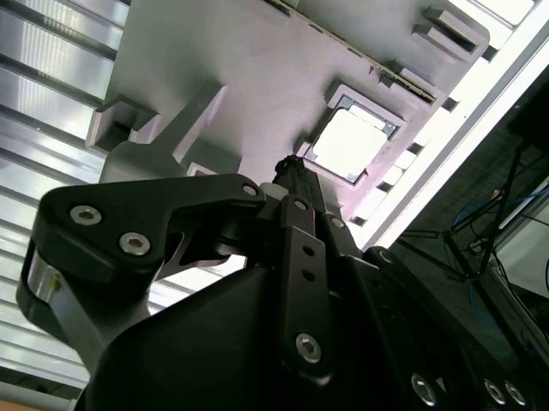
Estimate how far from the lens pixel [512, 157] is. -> I'd estimate 114.8 cm.
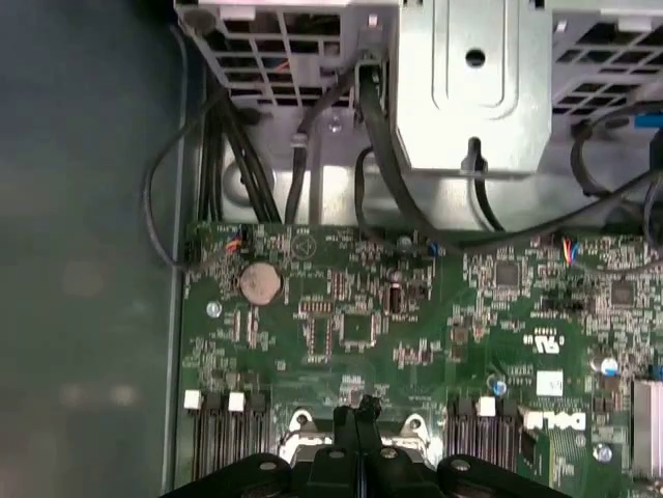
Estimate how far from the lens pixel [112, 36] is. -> I'd estimate 14.2 cm.
